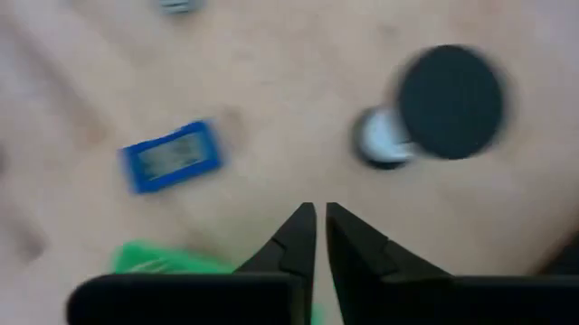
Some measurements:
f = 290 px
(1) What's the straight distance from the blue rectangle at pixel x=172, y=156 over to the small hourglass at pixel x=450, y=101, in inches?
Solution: 7 inches
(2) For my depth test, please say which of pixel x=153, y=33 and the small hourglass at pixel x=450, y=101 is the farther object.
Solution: Pixel x=153, y=33
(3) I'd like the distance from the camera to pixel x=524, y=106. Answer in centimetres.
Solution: 21 centimetres
